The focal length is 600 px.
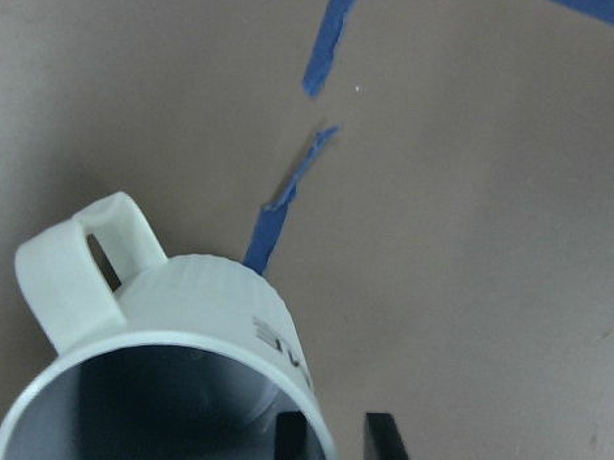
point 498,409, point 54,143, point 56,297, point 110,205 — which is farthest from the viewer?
point 498,409

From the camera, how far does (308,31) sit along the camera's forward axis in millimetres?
246

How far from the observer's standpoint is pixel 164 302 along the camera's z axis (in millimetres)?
173

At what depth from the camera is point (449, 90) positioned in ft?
0.843

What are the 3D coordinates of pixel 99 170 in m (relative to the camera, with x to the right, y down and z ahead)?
(-0.084, -0.024, 0.243)

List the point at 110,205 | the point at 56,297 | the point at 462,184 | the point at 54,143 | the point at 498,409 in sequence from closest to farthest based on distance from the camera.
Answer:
1. the point at 56,297
2. the point at 110,205
3. the point at 54,143
4. the point at 462,184
5. the point at 498,409

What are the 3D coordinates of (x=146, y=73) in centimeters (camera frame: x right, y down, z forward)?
(-6.4, -6.3, 24.0)

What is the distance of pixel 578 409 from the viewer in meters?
0.292

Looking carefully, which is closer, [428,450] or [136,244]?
[136,244]

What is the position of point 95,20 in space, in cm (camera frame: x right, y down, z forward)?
(-8.3, -8.2, 23.4)

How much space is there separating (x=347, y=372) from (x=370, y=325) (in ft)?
0.079

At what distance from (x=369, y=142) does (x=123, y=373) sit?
0.460ft

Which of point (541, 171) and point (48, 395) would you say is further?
point (541, 171)

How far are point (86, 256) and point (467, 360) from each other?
18.6 cm

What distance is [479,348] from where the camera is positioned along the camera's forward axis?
279mm

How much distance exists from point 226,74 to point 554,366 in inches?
7.89

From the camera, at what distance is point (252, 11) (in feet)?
0.793

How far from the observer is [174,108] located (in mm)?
243

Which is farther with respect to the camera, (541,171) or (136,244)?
(541,171)

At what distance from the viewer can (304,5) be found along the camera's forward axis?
9.60 inches

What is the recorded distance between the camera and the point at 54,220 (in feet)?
0.800

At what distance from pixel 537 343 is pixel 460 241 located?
2.47 inches

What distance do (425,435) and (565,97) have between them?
0.165 m
